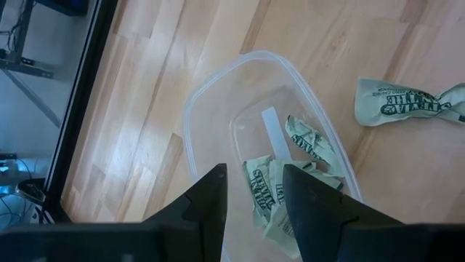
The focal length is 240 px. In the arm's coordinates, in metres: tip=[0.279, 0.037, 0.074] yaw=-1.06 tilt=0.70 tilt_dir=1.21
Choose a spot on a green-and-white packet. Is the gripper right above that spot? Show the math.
Green-and-white packet: at (388, 102)
Spot straight below the gripper: (297, 173)
Gap right in the picture ≈ 0.060 m
Gap up in the picture ≈ 0.042 m
Picture right, in the arm's axes = (cos(yaw), sin(yaw)) = (cos(-1.06), sin(-1.06)) = (0.489, -0.872)
Picture up, in the arm's axes = (-sin(yaw), cos(yaw)) = (0.872, 0.489)
Move = gap right · picture right + gap up · picture up = 0.060 · (0.489, -0.872) + 0.042 · (0.872, 0.489) = (0.066, -0.032) m
Target = tip + move = (0.279, 0.037) + (0.066, -0.032) = (0.345, 0.005) m
Length of the move = √(0.066² + (-0.032)²) = 0.073 m
Lined up (within 0.02 m)? 0.073 ≥ 0.02, so no
